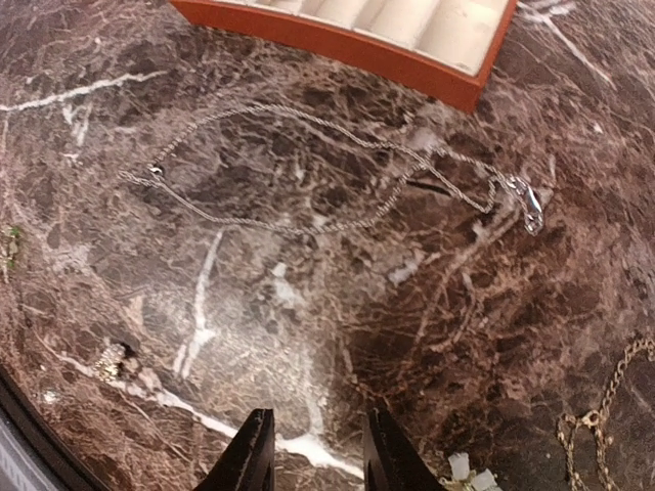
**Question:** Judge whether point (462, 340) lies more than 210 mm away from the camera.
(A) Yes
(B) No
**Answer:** B

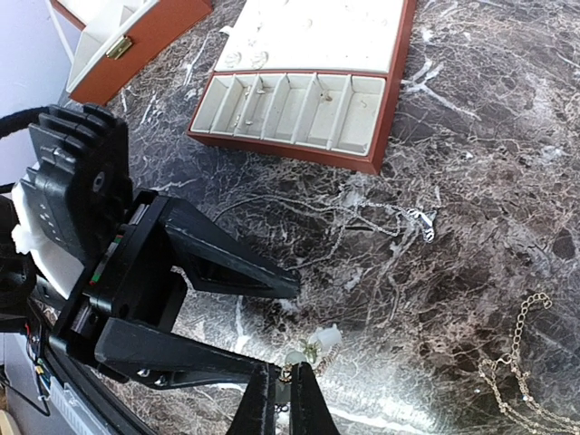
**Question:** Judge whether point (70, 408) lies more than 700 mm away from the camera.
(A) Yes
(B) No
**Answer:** B

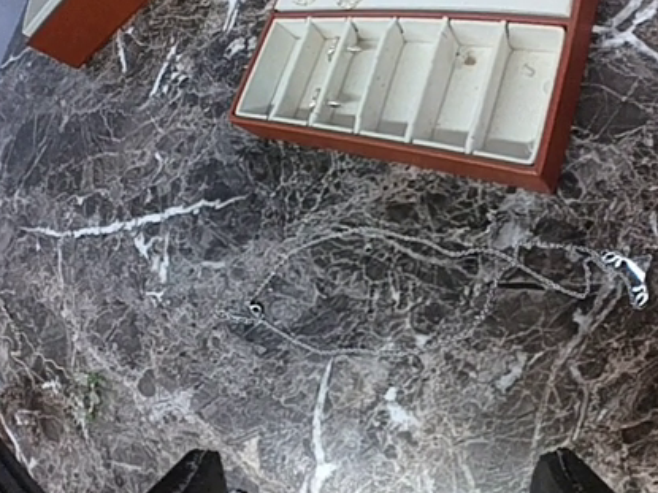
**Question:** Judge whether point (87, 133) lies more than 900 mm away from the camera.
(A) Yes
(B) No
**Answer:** B

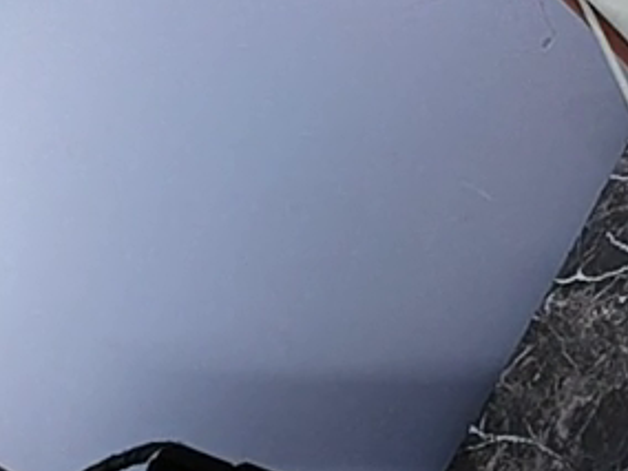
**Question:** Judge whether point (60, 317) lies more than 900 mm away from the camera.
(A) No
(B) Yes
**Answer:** A

